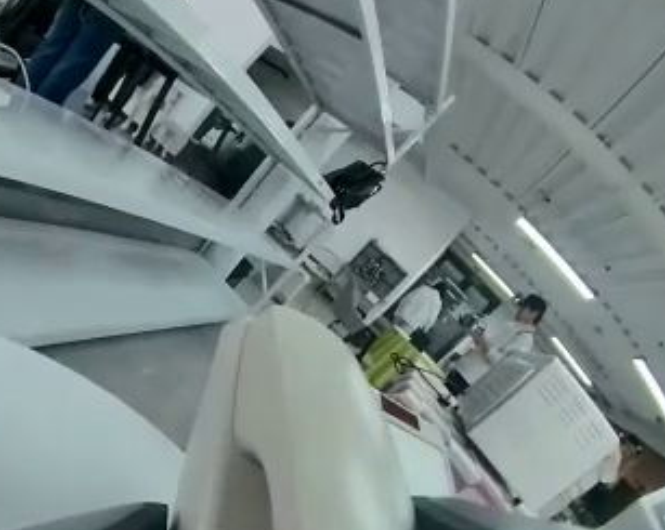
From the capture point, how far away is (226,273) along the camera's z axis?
90.39 inches

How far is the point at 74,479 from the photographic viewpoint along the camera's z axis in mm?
146

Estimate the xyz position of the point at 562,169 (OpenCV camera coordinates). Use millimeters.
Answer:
(2204, -993, 2942)

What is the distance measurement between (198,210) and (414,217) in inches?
179.42

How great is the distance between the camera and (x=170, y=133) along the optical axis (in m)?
3.56

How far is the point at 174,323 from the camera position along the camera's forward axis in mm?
1281

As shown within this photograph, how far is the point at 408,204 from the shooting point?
5.31 metres

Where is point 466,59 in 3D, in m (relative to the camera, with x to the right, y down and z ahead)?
(1.119, -1.726, 2.560)

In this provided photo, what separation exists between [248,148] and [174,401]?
232.3 centimetres

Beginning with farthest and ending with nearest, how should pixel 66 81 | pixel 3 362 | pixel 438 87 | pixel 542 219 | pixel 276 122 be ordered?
1. pixel 542 219
2. pixel 438 87
3. pixel 66 81
4. pixel 276 122
5. pixel 3 362

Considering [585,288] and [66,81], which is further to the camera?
[585,288]

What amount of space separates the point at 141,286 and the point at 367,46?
125.9cm

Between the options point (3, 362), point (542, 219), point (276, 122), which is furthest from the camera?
point (542, 219)

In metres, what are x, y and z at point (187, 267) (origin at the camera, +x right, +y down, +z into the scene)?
(-0.854, -0.010, 1.834)

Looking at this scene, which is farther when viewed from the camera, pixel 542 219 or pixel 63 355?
pixel 542 219

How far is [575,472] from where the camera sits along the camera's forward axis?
1.836 feet

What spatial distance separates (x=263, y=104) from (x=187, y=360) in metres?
1.16

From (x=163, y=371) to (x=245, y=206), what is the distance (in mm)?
1266

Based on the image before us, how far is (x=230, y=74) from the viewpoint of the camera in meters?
0.70

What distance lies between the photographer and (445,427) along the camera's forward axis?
0.64 m

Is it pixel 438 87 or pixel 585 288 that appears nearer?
pixel 438 87

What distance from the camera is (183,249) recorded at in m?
1.99

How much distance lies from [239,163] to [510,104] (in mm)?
2496
